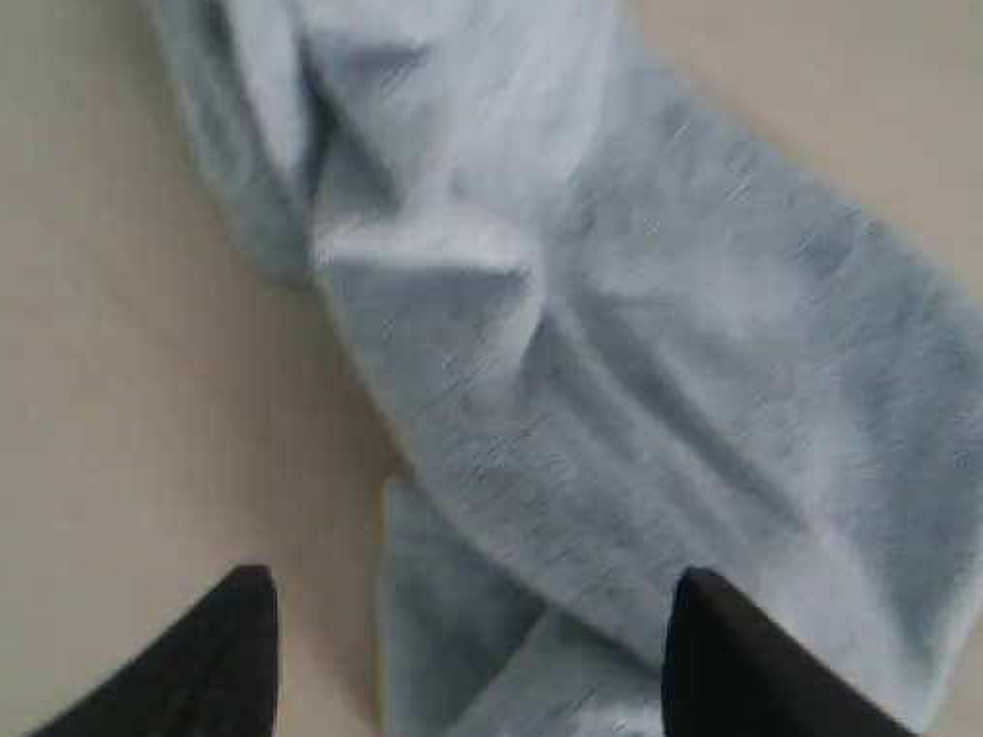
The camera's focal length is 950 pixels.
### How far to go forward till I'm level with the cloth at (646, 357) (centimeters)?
20.7

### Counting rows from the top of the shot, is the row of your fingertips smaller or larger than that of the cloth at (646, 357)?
larger

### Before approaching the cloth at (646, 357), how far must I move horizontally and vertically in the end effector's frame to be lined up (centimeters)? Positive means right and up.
(5.8, -3.4)

